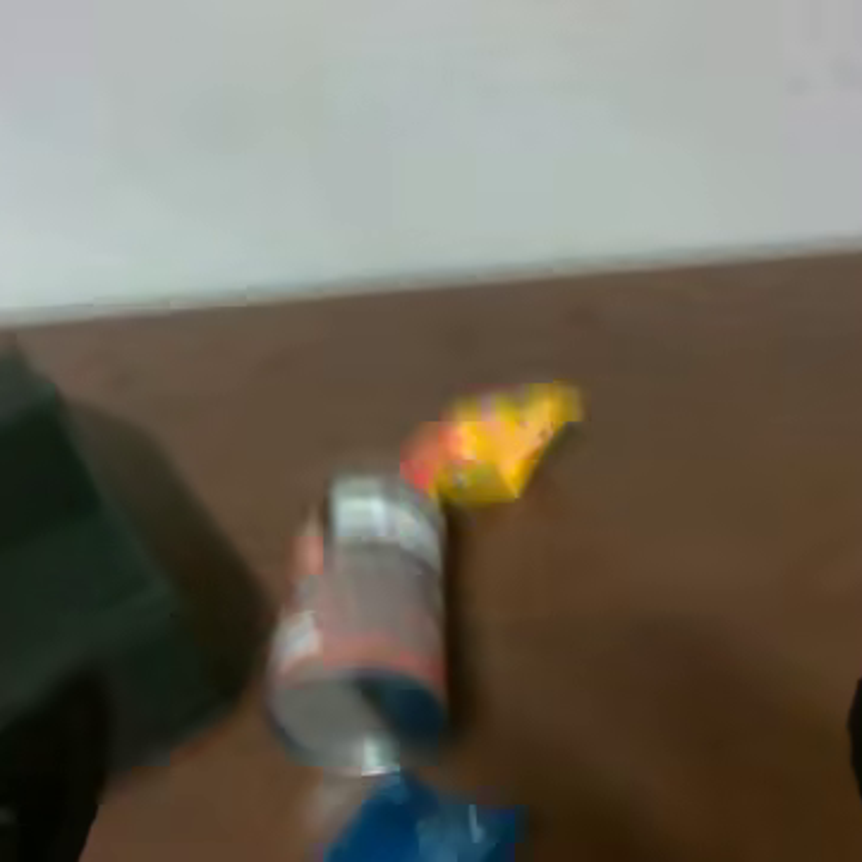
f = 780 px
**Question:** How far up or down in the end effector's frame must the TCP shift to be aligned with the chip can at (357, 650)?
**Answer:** 10.7 centimeters down.

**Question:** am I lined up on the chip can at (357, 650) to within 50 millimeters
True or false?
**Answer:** False.

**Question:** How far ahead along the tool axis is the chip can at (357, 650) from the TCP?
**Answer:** Roughly 13.6 centimeters.

